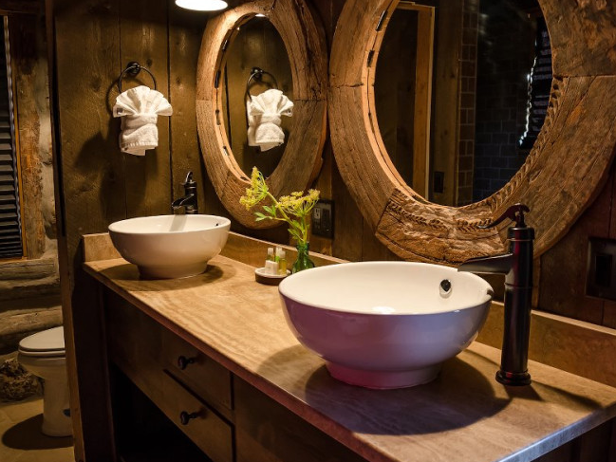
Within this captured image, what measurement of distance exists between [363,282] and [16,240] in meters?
2.84

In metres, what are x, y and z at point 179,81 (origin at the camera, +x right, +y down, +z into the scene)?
(-0.56, -0.66, 2.52)

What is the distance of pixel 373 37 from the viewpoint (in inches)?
61.4

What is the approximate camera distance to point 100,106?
236 cm

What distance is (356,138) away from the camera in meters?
1.65

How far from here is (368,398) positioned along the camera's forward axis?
1.01 meters

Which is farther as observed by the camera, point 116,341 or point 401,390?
point 116,341

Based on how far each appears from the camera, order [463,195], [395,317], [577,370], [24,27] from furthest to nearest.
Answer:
[24,27], [463,195], [577,370], [395,317]

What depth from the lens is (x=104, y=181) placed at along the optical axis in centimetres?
241

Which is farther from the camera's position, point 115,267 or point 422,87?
point 115,267

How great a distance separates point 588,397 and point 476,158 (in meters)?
0.57

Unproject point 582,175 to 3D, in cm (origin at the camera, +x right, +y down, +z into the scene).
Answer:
(53, -11, 108)

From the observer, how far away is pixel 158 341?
5.76ft

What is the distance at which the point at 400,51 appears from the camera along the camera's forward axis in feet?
4.92

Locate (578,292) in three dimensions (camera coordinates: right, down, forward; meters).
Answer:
(0.55, 0.12, 1.13)

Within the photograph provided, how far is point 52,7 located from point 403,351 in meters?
2.03

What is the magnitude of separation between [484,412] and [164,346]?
3.46 feet

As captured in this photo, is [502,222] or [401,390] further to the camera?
[502,222]

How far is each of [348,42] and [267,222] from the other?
29.3 inches

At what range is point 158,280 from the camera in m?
1.96

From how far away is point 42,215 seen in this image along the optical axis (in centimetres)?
350

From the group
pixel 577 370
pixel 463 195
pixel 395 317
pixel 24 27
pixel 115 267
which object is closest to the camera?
pixel 395 317

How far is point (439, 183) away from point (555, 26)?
17.9 inches
